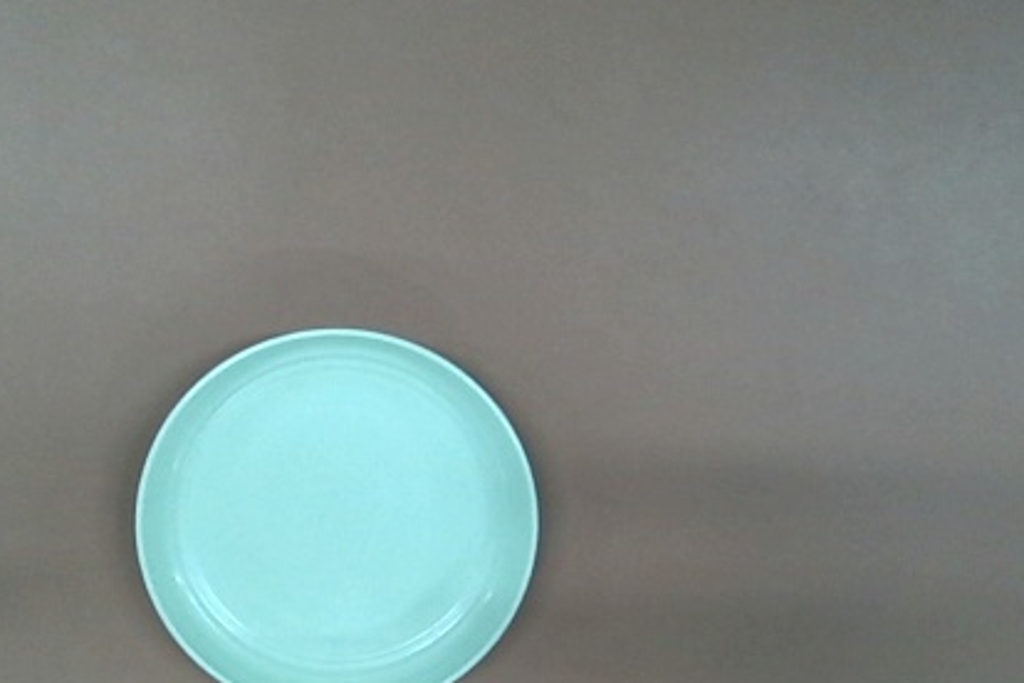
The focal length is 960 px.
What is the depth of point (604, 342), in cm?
48.4
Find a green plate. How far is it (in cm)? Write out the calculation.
Location: (337, 523)
Opposite edges: (134, 523), (537, 523)
Apparent span = 537 − 134 = 403 px
Actual span ≈ 19.9 cm
Distance from the camera = focal length × actual span / apparent span = 960 × 19.9 / 403 = 47.4 cm
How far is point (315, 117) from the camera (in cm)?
45.8
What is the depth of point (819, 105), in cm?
46.5
